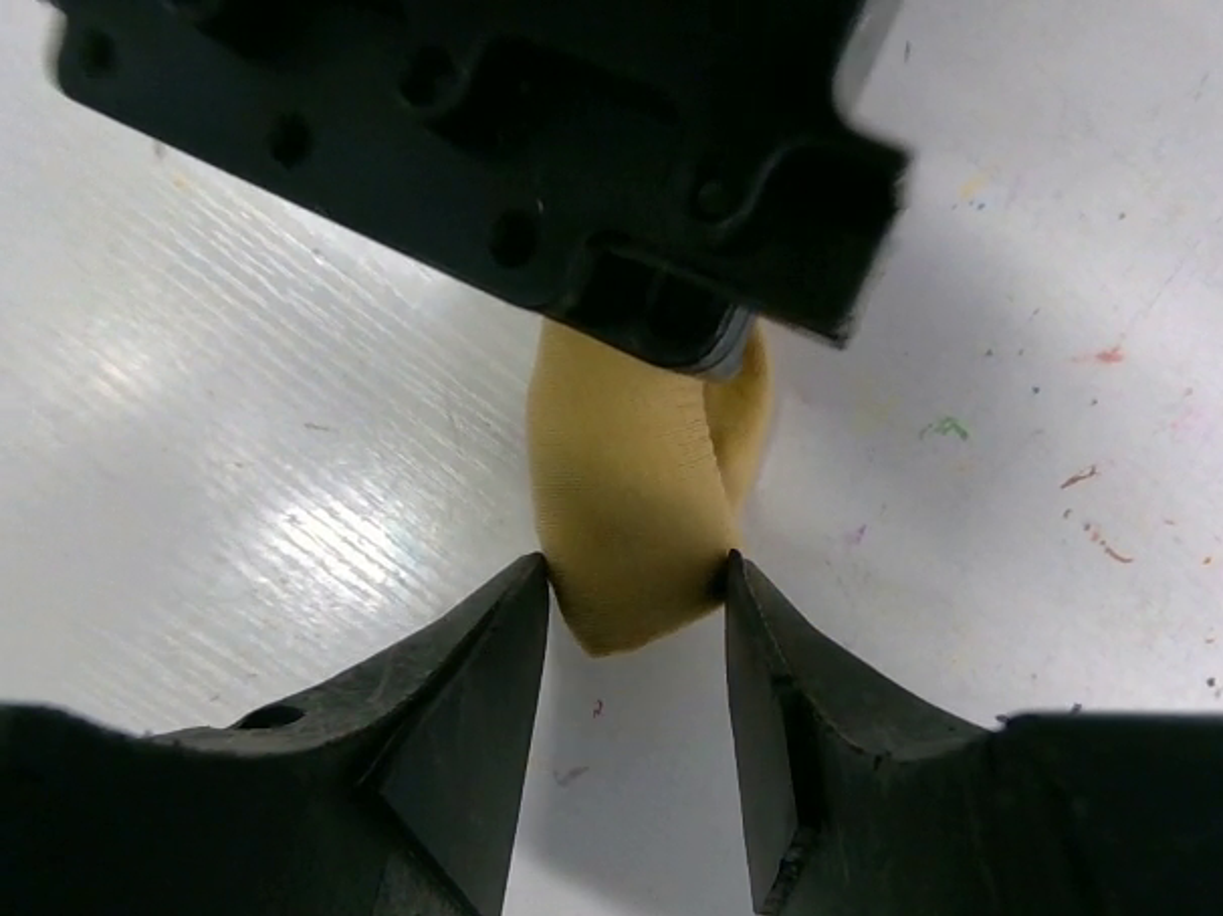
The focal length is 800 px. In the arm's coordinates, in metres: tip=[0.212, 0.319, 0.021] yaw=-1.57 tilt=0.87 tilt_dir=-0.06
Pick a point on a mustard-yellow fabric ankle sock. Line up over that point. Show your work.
Mustard-yellow fabric ankle sock: pixel (642, 452)
Spot straight below the gripper: (633, 578)
Gap right in the image ~ 0.002 m
Gap up in the image ~ 0.023 m
Image right, in the arm's axes = (cos(yaw), sin(yaw)) = (cos(-1.57), sin(-1.57)) = (0.001, -1.000)
Image up, in the arm's axes = (-sin(yaw), cos(yaw)) = (1.000, 0.001)
Move = gap right * image right + gap up * image up = 0.002 * (0.001, -1.000) + 0.023 * (1.000, 0.001) = (0.023, -0.002) m
New position = tip + move = (0.212, 0.319) + (0.023, -0.002) = (0.235, 0.317) m
Length of the move = sqrt(0.023**2 + (-0.002)**2) = 0.023 m
Lined up to begin with (within 0.02 m)? 0.023 >= 0.02, so no
